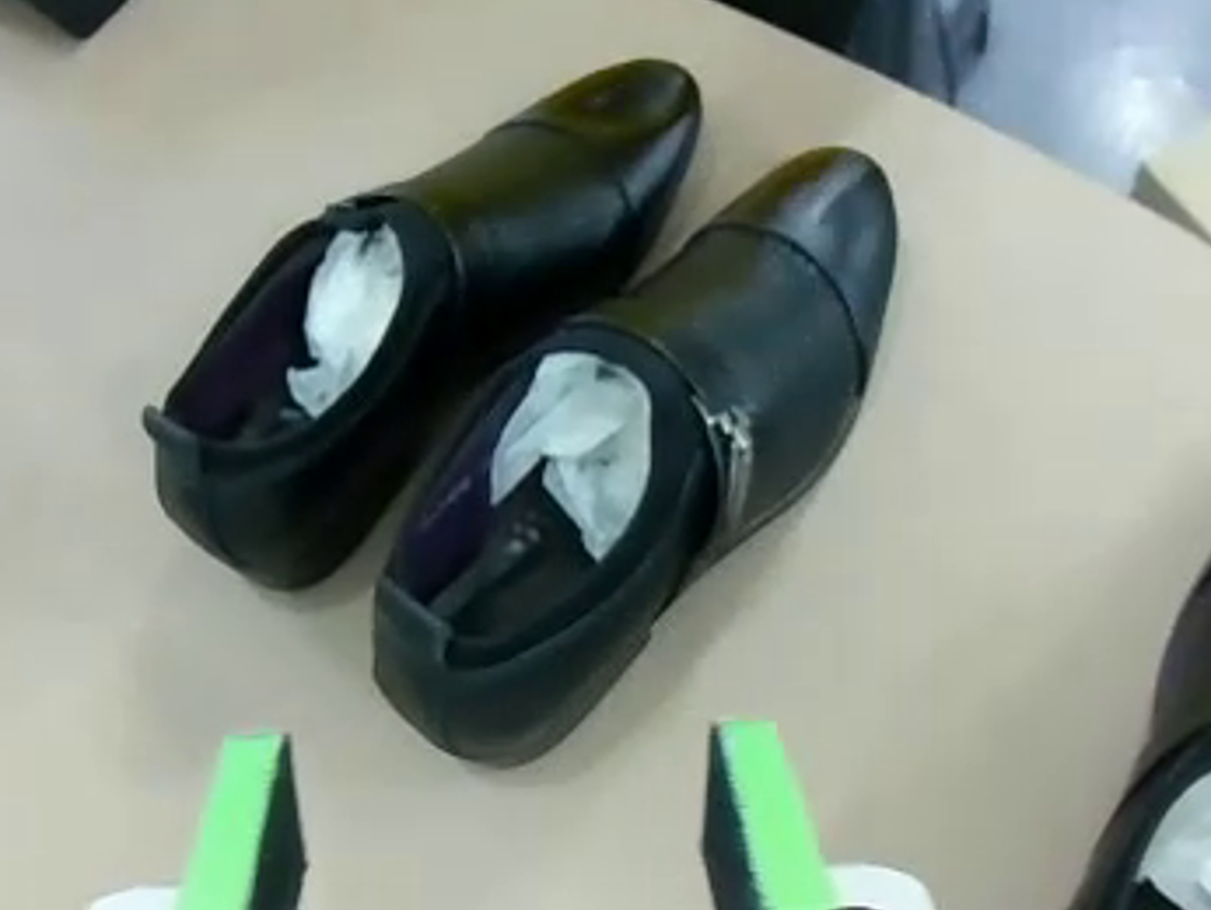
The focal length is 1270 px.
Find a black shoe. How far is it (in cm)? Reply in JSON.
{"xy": [736, 316], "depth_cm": 41.1}
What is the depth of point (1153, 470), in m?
0.428
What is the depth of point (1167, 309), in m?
0.456
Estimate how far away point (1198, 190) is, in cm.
124.4
